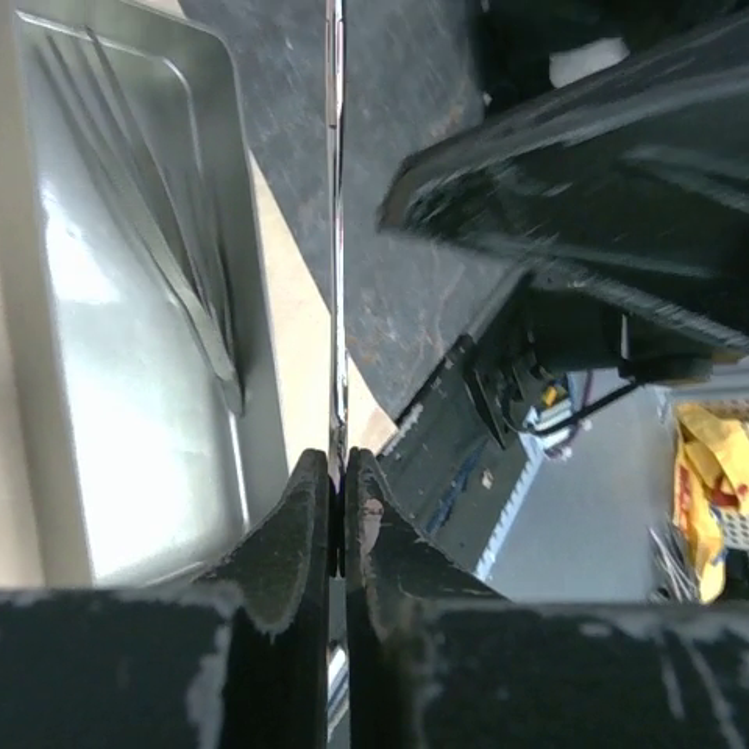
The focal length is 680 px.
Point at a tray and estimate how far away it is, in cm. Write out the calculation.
Pixel: (155, 468)
Opposite edges: (3, 303), (261, 265)
Apparent size = sqrt((261 - 3)^2 + (303 - 265)^2) = 261 px
True size: about 9.6 cm
Distance = focal length * true size / apparent size = 680 * 9.6 / 261 = 25.0 cm
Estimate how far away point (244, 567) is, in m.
0.083
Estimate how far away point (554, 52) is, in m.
0.448
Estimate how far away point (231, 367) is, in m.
0.275
